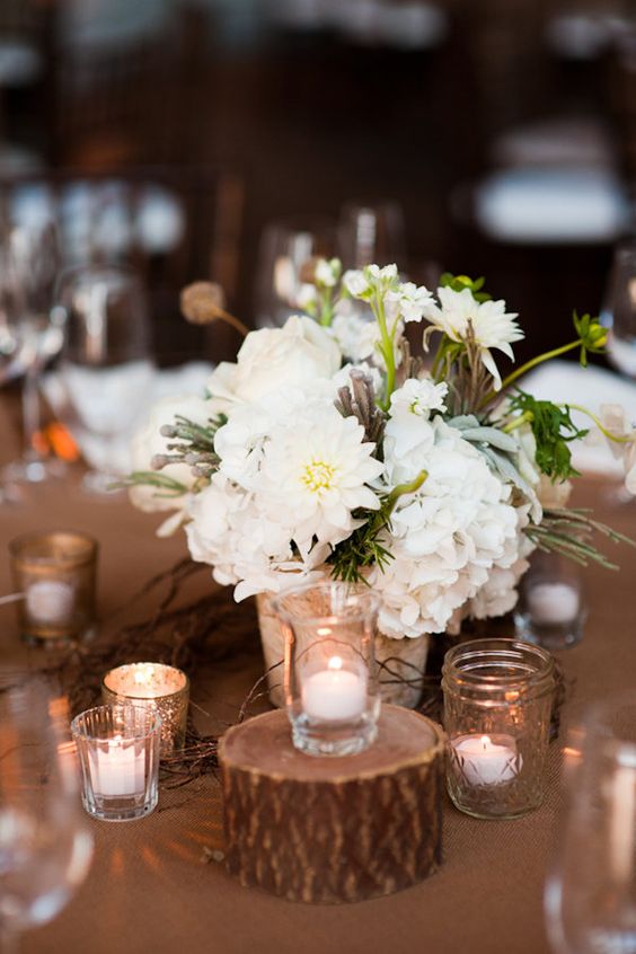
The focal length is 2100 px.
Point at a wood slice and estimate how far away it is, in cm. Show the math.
Location: (334, 811)
Opposite edges: (226, 815), (440, 804)
Apparent span = sqrt((440 - 226)**2 + (815 - 804)**2) = 214 px
Actual span ~ 12.5 cm
Distance from the camera = focal length * actual span / apparent span = 2100 * 12.5 / 214 = 122.7 cm
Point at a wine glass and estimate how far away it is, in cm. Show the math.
Location: (104, 367)
Opposite edges: (104, 267), (106, 491)
Apparent span = sqrt((106 - 104)**2 + (491 - 267)**2) = 224 px
Actual span ~ 21.7 cm
Distance from the camera = focal length * actual span / apparent span = 2100 * 21.7 / 224 = 203.4 cm
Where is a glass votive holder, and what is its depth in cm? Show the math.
Location: (330, 668)
Opposite edges: (324, 584), (335, 753)
Apparent span = sqrt((335 - 324)**2 + (753 - 584)**2) = 169 px
Actual span ~ 10.1 cm
Distance from the camera = focal length * actual span / apparent span = 2100 * 10.1 / 169 = 125.5 cm
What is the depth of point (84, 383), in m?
2.035
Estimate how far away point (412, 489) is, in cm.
133.0
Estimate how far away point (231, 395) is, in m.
1.451
